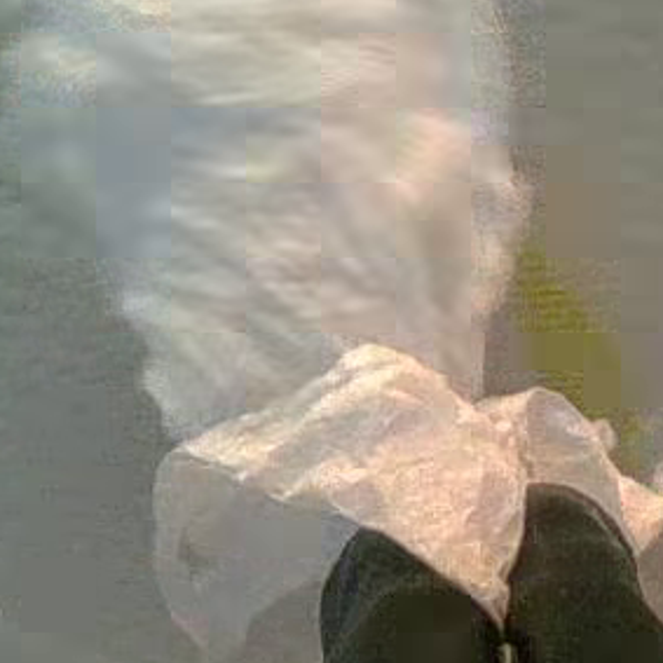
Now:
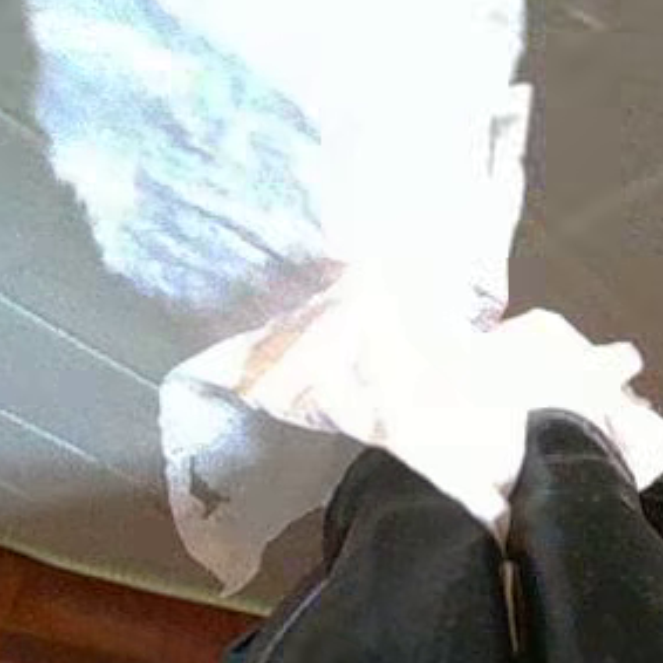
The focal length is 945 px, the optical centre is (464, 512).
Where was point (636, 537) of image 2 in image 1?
on the gripper
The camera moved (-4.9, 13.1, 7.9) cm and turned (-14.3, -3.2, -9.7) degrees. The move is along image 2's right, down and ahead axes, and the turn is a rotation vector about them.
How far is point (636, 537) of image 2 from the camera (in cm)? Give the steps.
Match in image 1: it moves with the camera, so can't triangulate
Estimated depth ≈ 6.8 cm
